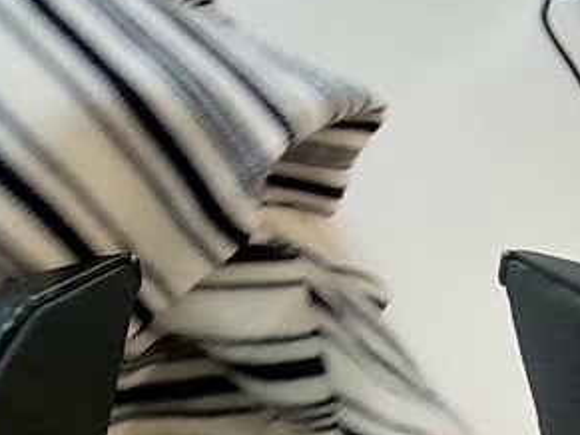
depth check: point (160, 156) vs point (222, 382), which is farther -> point (222, 382)
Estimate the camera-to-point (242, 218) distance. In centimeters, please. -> roughly 12.0 cm
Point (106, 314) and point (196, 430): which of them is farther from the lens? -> point (196, 430)
